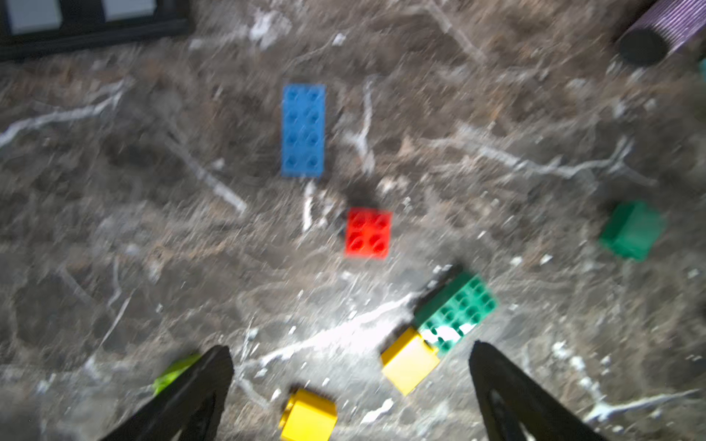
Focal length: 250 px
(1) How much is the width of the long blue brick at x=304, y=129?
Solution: ~3.3 cm
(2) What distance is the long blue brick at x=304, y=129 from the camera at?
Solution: ~19.4 cm
